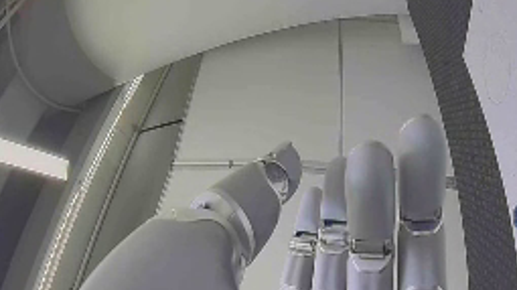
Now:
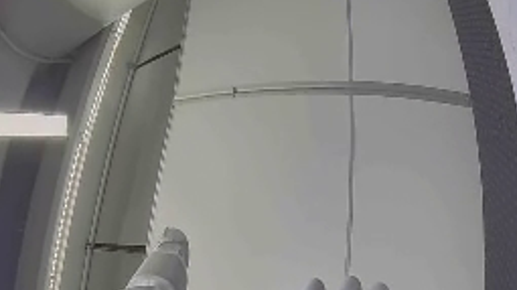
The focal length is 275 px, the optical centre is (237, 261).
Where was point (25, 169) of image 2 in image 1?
[20, 205]
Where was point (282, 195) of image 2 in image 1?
[269, 268]
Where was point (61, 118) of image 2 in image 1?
[63, 162]
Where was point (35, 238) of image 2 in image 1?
[20, 274]
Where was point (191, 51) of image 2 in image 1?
[192, 125]
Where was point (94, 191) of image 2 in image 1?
[84, 242]
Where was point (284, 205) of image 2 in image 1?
[270, 278]
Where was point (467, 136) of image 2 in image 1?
[452, 216]
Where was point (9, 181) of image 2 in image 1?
[3, 211]
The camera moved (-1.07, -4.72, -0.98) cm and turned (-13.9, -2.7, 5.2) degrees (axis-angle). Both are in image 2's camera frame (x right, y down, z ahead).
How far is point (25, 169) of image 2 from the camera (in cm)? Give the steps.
Same point in image 1: (20, 205)
Lens distortion: too large to triangulate
Depth ≈ 141.7 cm
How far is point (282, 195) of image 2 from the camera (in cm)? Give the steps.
Same point in image 1: (269, 268)
Lens distortion: too large to triangulate
Depth ≈ 106.3 cm
